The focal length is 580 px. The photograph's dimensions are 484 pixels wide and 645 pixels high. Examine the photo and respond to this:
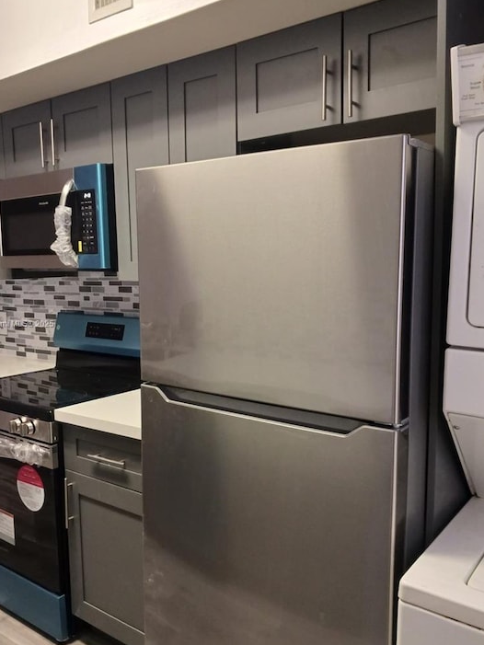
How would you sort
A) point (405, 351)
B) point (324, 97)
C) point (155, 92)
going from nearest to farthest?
1. point (405, 351)
2. point (324, 97)
3. point (155, 92)

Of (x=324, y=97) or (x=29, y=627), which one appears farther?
(x=29, y=627)

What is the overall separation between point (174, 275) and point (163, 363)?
227 millimetres

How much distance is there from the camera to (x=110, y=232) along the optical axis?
7.19 feet

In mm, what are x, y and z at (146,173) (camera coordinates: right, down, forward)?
(-235, -368, 1433)

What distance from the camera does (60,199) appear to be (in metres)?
2.28

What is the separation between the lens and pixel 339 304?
1.14 m

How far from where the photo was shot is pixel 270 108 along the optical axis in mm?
1712

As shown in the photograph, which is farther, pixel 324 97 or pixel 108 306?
pixel 108 306

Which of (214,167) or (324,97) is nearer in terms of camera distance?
(214,167)

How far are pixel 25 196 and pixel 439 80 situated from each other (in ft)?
6.00

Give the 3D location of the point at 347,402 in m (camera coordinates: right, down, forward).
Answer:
(0.21, 0.16, 1.15)

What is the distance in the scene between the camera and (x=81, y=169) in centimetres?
218

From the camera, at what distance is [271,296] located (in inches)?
48.7

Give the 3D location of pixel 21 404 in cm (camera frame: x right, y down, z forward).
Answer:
(-80, 30, 210)

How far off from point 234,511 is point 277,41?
1.29 m

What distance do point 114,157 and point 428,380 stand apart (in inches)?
58.0

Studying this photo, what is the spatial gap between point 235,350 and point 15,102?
5.74 feet

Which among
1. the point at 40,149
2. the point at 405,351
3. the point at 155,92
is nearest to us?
the point at 405,351

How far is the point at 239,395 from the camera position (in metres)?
1.32

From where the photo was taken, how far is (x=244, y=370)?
1.30 m

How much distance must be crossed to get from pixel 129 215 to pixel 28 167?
671 millimetres

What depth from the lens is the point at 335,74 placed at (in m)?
1.57
